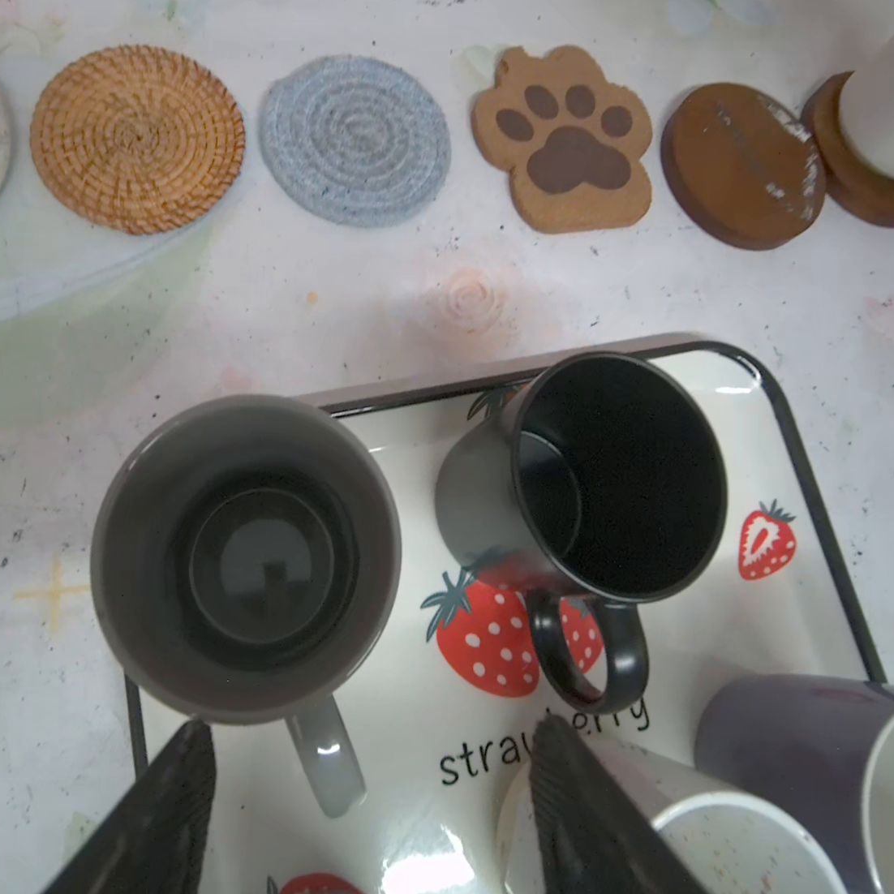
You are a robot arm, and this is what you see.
How far ahead, along the approach direction, is the grey cup at column 247, row 535 from the gripper fingers?
14.8 centimetres
Lateral offset, tool tip to the grey handle at column 323, row 741?
Left: 1.3 centimetres
What's the approach distance from the fingertips to the grey handle at column 323, row 741?
3.8 centimetres
Can you see if the grey cup at column 247, row 535 is left of the fingertips? Yes or no?
Yes
distance gripper fingertips→the black cup at column 582, row 488?
21.2 centimetres
